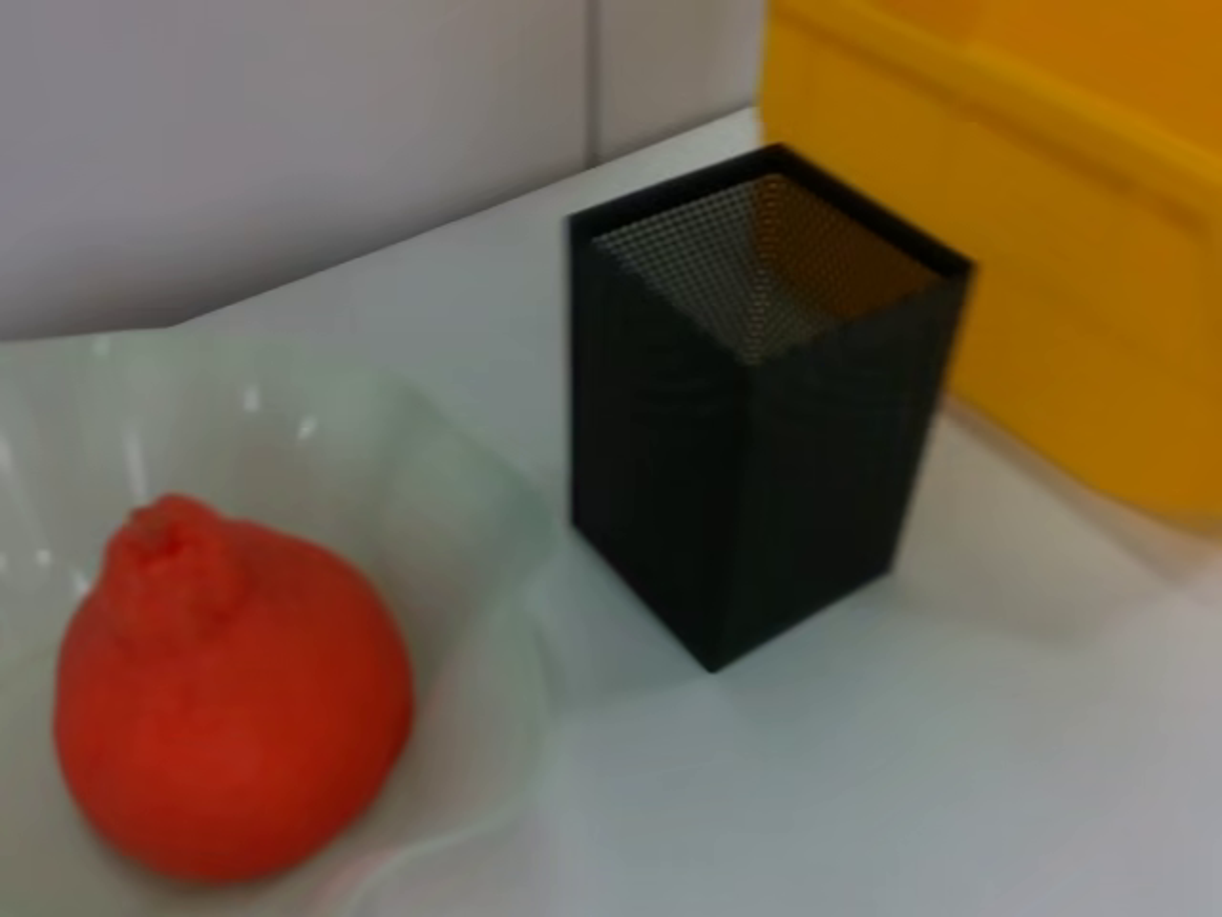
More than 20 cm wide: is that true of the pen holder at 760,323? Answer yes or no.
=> no
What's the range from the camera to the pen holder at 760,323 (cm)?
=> approx. 33.4 cm
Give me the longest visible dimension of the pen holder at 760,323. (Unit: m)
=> approx. 0.135 m
